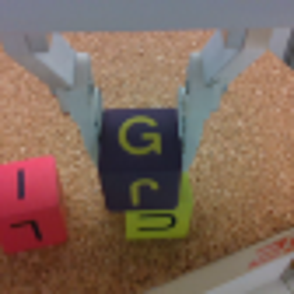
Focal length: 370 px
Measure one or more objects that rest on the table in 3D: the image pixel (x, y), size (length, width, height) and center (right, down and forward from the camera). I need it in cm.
1. yellow-green cube: [176, 222], [3.9, 1.5, 3.8], [0.9, 3.7, 19.5] cm

